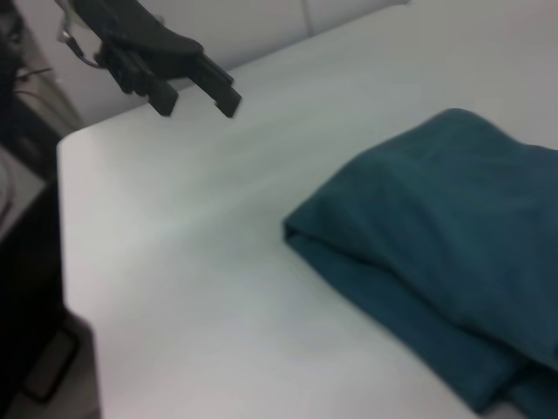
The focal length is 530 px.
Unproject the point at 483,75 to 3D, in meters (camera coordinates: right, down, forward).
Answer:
(0.230, -0.157, 0.617)

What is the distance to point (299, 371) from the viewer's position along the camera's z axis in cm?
37.8

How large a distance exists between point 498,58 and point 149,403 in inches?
21.16

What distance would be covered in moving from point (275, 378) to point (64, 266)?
28.8 cm

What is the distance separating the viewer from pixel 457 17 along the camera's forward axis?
75.7cm

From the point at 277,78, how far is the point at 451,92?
25.8 centimetres

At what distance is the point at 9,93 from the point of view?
1510 mm

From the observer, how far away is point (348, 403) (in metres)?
0.349

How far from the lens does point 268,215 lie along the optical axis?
52.5 centimetres

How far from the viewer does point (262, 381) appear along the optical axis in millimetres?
379

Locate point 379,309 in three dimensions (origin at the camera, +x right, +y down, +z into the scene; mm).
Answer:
(72, 75, 402)

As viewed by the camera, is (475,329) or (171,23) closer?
(475,329)

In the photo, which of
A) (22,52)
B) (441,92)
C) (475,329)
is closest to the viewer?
(475,329)

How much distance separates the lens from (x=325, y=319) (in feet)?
1.338

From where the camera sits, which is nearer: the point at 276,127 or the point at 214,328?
the point at 214,328

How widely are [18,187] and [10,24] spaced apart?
500mm

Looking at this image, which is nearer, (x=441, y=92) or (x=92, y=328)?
(x=92, y=328)

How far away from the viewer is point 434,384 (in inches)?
13.58

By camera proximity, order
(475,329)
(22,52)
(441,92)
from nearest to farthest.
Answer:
(475,329) < (441,92) < (22,52)

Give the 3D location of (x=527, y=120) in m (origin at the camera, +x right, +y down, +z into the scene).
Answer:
(0.240, -0.089, 0.528)

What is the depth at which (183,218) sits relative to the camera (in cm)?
56.1

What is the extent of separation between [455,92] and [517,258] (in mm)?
265

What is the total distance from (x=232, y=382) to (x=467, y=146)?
12.55 inches
